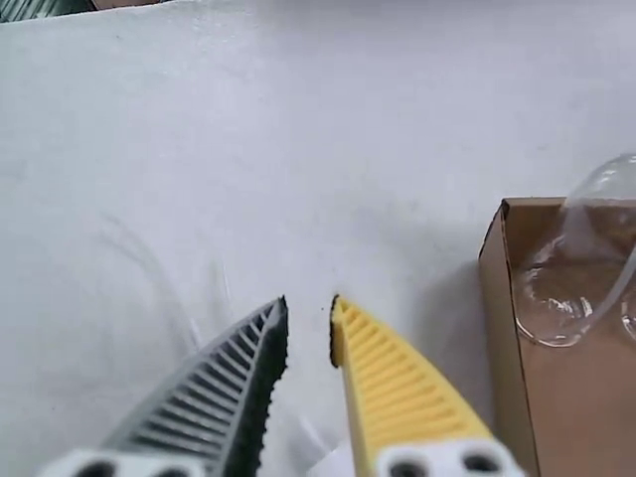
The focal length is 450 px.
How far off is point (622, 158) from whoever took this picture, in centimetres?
~27.6 centimetres
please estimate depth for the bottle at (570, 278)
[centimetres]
~22.9 centimetres
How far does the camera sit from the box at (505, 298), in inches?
~7.2 inches
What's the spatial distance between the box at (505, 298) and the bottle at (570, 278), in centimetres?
~7.1 centimetres
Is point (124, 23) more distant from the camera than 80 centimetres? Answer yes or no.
No
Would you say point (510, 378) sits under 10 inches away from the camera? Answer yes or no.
Yes
